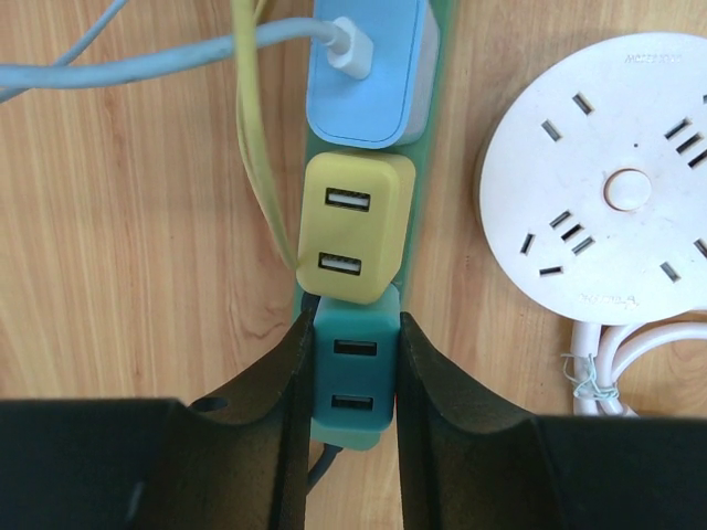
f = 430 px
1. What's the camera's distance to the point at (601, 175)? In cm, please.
Estimated at 14.7 centimeters.
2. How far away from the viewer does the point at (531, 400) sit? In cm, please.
About 20.2 centimeters.
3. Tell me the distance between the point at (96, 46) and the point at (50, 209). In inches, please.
About 3.4 inches.
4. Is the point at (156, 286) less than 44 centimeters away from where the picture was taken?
yep
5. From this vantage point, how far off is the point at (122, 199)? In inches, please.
Estimated at 8.5 inches.
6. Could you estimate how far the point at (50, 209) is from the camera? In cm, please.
It's about 22.7 centimeters away.
